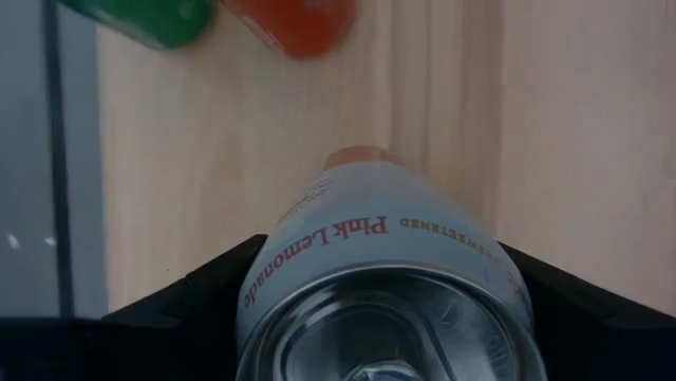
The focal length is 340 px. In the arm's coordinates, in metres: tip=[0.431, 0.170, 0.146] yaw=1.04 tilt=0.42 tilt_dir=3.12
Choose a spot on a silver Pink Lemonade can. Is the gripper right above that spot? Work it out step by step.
Silver Pink Lemonade can: at (386, 300)
Spot straight below the gripper: (371, 253)
Error right in the image ≈ 0.008 m
Error up in the image ≈ 0.000 m
Image right, in the arm's axes = (cos(yaw), sin(yaw)) = (cos(1.04), sin(1.04)) = (0.506, 0.862)
Image up, in the arm's axes = (-sin(yaw), cos(yaw)) = (-0.862, 0.506)
Move = error right × image right + error up × image up = 0.008 × (0.506, 0.862) + 0.000 × (-0.862, 0.506) = (0.004, 0.007) m
New position = tip + move = (0.431, 0.170) + (0.004, 0.007) = (0.435, 0.177) m
Distance to move = √(0.004² + 0.007²) = 0.008 m
Lined up (within 0.02 m)? 0.008 < 0.02, so yes
